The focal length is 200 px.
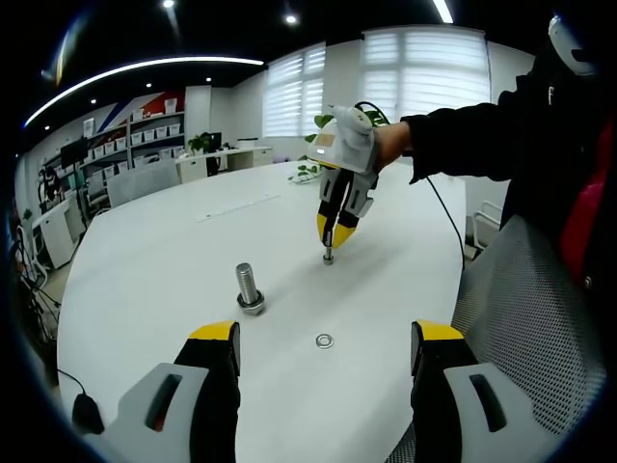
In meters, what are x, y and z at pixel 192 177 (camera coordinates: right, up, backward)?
(-1.851, 0.831, -2.398)

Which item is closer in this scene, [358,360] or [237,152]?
[358,360]

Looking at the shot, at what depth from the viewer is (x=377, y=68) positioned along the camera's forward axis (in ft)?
6.606

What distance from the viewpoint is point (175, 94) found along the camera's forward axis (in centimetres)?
334.6

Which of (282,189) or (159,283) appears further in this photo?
(282,189)

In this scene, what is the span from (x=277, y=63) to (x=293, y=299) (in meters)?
4.870

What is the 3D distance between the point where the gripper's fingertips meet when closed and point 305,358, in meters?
0.103

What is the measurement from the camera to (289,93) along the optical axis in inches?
127.21

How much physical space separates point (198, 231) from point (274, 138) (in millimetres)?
4035

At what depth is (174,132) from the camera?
375.6 centimetres

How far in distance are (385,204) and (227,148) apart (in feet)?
12.459

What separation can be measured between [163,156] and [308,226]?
540.5 centimetres

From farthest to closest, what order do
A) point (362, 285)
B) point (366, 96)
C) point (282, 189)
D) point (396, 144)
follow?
point (366, 96)
point (282, 189)
point (362, 285)
point (396, 144)

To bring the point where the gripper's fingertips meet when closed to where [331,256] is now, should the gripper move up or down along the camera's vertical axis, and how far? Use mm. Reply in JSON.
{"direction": "up", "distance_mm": 26}

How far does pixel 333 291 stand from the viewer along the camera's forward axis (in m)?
0.283

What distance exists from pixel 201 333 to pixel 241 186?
78.9 centimetres

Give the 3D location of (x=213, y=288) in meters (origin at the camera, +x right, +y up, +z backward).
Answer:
(-0.163, -0.079, -0.268)

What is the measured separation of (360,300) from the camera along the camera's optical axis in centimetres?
26.8

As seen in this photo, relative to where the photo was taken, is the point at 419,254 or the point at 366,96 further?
the point at 366,96

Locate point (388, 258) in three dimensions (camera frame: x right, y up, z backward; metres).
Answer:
(0.121, -0.042, -0.363)

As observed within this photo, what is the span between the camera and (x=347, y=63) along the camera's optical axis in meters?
2.251

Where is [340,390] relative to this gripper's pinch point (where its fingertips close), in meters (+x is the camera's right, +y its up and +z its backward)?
(0.014, -0.089, -0.040)

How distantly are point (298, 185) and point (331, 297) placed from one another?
0.609 meters

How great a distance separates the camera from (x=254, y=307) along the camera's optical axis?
0.746 feet

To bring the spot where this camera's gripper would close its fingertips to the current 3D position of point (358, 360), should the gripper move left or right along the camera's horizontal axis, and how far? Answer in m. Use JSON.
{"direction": "right", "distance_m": 0.035}

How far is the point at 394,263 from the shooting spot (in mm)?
348

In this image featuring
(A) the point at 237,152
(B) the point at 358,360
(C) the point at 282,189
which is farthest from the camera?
(A) the point at 237,152
